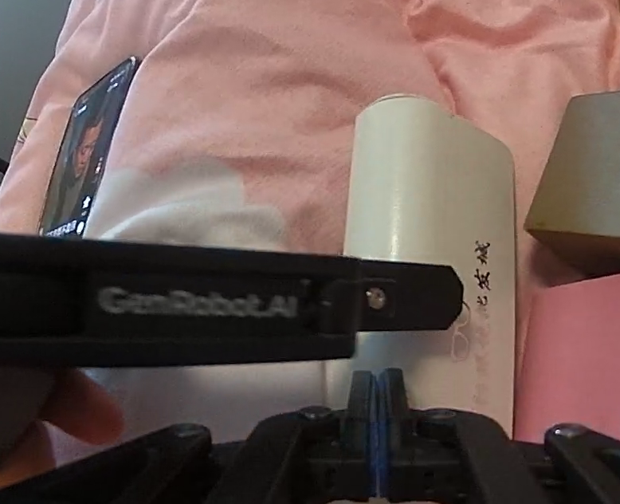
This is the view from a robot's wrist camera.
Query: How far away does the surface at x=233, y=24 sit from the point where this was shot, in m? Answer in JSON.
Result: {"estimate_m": 0.24}
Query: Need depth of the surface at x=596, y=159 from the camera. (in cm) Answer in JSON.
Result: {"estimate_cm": 19}
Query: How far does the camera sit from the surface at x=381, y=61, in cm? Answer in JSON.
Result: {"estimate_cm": 25}
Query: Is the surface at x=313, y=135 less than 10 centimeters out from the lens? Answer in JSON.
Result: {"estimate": false}
